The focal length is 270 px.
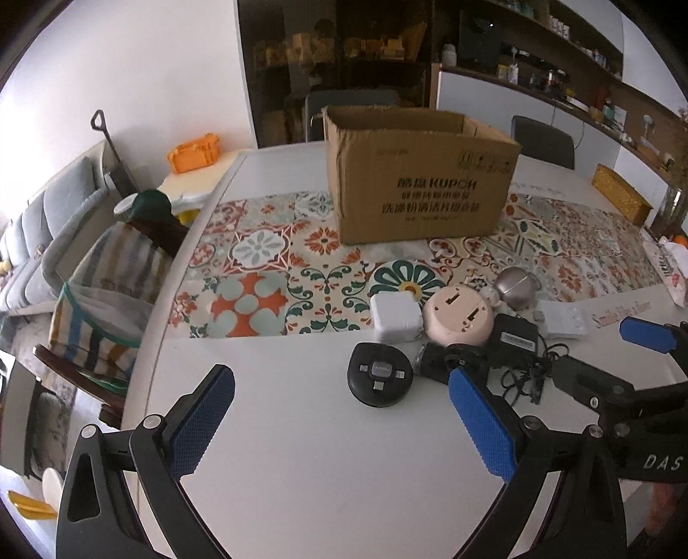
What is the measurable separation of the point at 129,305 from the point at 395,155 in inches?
15.93

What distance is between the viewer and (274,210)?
0.405 metres

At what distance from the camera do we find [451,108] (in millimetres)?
890

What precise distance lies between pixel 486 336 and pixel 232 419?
0.788ft

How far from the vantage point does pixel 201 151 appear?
3.791ft

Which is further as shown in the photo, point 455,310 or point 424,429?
point 455,310

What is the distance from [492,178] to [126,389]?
1.836 feet

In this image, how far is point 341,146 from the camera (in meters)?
0.230

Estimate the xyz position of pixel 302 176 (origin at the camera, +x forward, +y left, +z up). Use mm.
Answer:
(487, 76, 231)

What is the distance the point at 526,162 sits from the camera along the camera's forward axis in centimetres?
60.7

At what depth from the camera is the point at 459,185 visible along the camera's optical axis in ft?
0.897

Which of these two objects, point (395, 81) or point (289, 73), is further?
point (395, 81)

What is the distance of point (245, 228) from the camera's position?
37.8cm

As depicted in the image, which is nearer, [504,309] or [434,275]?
[504,309]

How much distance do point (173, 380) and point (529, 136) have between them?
110.5cm

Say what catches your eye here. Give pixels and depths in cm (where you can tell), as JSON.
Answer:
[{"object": "open cardboard box", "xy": [421, 180], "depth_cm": 26.7}, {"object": "sofa", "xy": [34, 232]}]

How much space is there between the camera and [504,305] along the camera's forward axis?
0.244 m

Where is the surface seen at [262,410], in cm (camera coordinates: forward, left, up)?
(20.7, 6.9, -10.3)
